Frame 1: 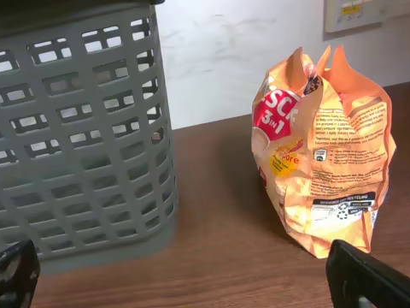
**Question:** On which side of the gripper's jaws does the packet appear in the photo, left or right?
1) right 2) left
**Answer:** 1

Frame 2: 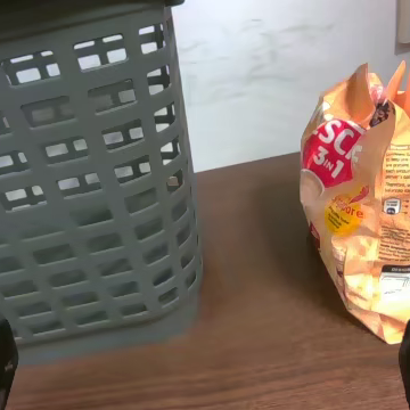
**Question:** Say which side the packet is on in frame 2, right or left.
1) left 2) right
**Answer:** 2

